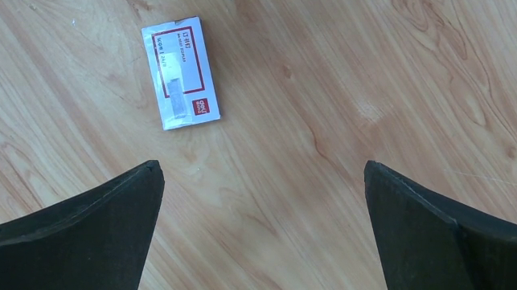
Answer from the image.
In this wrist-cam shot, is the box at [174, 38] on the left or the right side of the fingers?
Going by the photo, left.
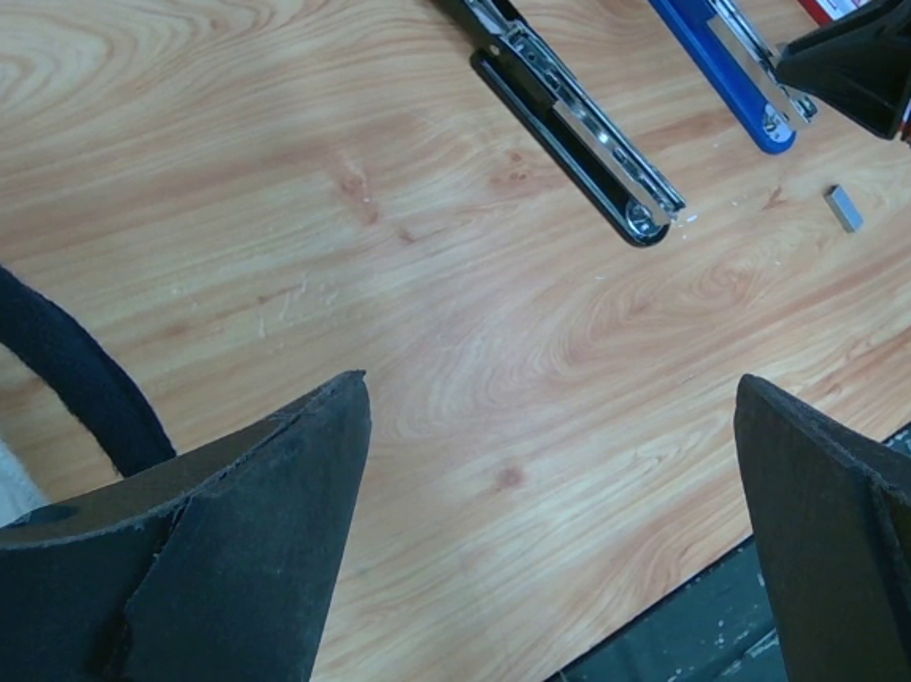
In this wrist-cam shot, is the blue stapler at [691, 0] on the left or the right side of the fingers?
Going by the photo, right.
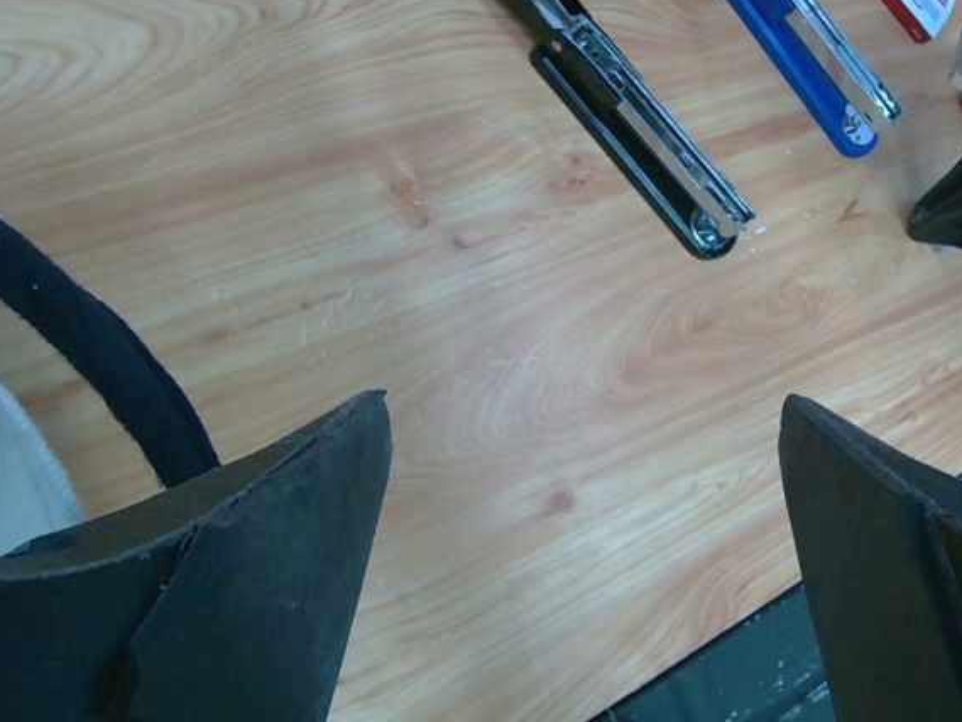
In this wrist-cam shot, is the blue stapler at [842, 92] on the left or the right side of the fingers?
Going by the photo, right.
